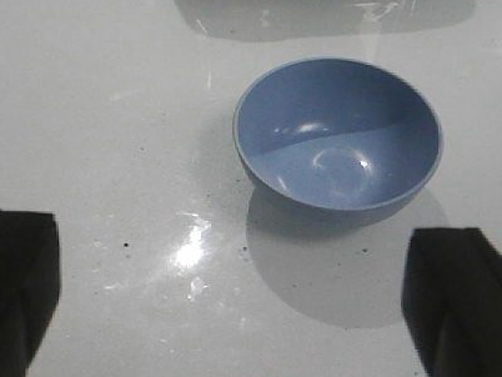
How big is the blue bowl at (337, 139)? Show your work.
True size ≈ 13.2 cm
Edges: (234, 125), (440, 151)
Size in the image = √((440 - 234)² + (151 - 125)²) = 208 px
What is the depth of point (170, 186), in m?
0.44
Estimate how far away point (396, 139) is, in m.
0.43
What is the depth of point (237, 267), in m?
0.39
